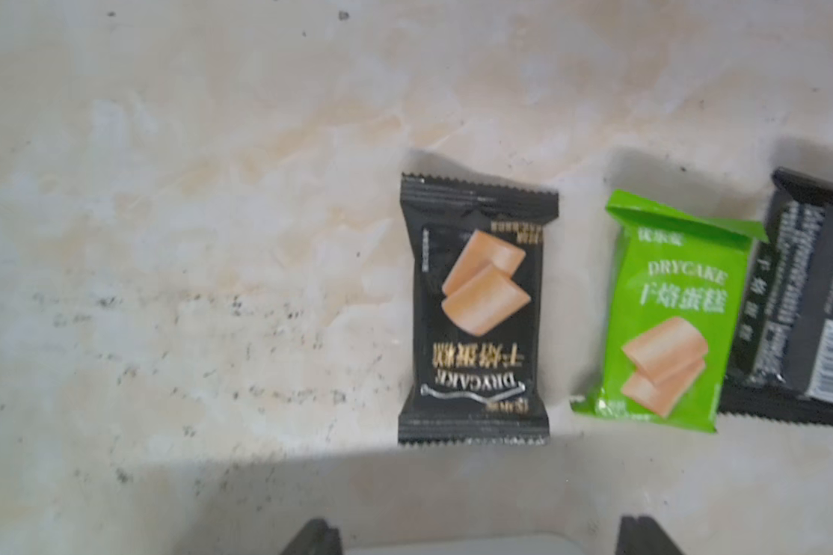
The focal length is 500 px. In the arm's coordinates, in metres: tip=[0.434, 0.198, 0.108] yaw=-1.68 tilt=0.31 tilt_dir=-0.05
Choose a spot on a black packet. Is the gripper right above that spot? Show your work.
Black packet: pixel (475, 398)
Spot straight below the gripper: (490, 352)
Error right in the picture ≈ -0.005 m
Error up in the picture ≈ -0.016 m
Picture right, in the arm's axes = (cos(yaw), sin(yaw)) = (cos(-1.68), sin(-1.68)) = (-0.109, -0.994)
Picture up, in the arm's axes = (-sin(yaw), cos(yaw)) = (0.994, -0.109)
Move = error right × picture right + error up × picture up = -0.005 × (-0.109, -0.994) + (-0.016) × (0.994, -0.109) = (-0.015, 0.007) m
Goal = tip + move = (0.434, 0.198) + (-0.015, 0.007) = (0.419, 0.205) m
Distance to move = √((-0.015)² + 0.007²) = 0.017 m
Lined up (within 0.02 m)? 0.017 < 0.02, so yes
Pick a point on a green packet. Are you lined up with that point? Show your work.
Green packet: pixel (680, 264)
Spot straight below the gripper: (490, 352)
Error right in the picture ≈ 0.063 m
Error up in the picture ≈ 0.029 m
Picture right, in the arm's axes = (cos(yaw), sin(yaw)) = (cos(-1.68), sin(-1.68)) = (-0.109, -0.994)
Picture up, in the arm's axes = (-sin(yaw), cos(yaw)) = (0.994, -0.109)
Move = error right × picture right + error up × picture up = 0.063 × (-0.109, -0.994) + 0.029 × (0.994, -0.109) = (0.022, -0.066) m
Goal = tip + move = (0.434, 0.198) + (0.022, -0.066) = (0.456, 0.132) m
Distance to move = √(0.022² + (-0.066)²) = 0.070 m
Lined up (within 0.02 m)? 0.070 ≥ 0.02, so no
